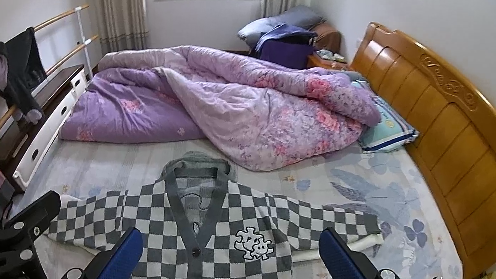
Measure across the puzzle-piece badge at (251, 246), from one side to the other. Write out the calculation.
Real span ≈ 9.1 cm
Edge pixels: (243, 258), (261, 233)
Span in pixels = sqrt((261 - 243)^2 + (258 - 233)^2) = 31 px
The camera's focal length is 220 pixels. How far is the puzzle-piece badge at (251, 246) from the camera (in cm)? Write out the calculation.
Distance = focal length * real span / span in pixels = 220 * 9.1 / 31 = 64.6 cm
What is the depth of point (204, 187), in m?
0.739
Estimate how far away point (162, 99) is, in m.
0.989
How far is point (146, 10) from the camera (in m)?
2.219
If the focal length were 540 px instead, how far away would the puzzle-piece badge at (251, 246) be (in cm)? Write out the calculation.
Distance = focal length * real span / span in pixels = 540 * 9.1 / 31 = 158.5 cm
